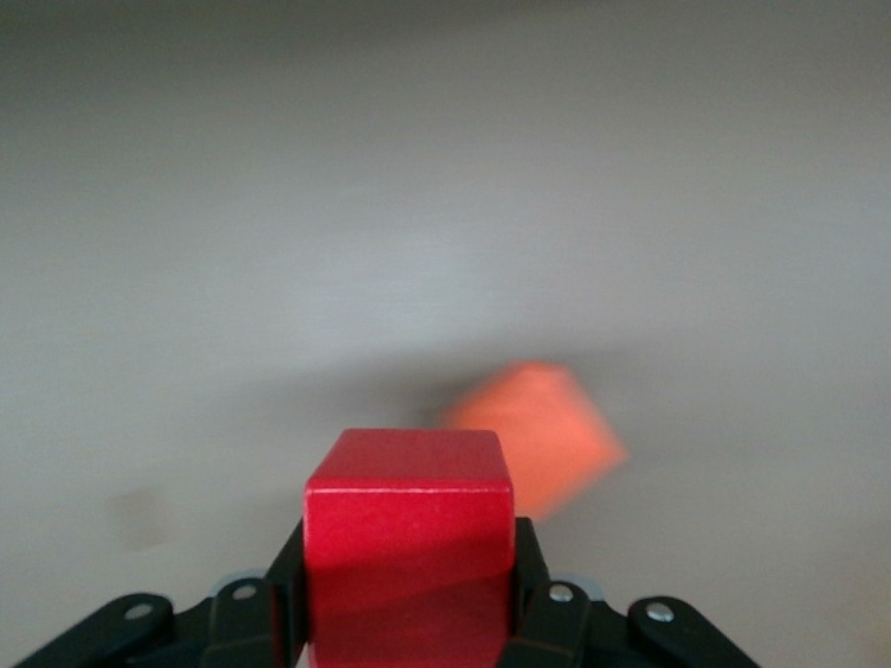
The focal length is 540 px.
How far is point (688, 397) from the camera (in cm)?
27.7
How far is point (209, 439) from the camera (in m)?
0.267
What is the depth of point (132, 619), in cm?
10.3
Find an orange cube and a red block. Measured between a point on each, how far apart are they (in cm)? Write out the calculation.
Orange cube: at (558, 444), depth ≈ 22.7 cm
Red block: at (407, 507), depth ≈ 12.8 cm
Offset across the image ≈ 5.6 cm
Depth offset = 22.7 − 12.8 = 9.9 cm
Straight-line distance = √(offset across the image² + depth offset²) = √(5.6² + 9.9²) = 11.4 cm
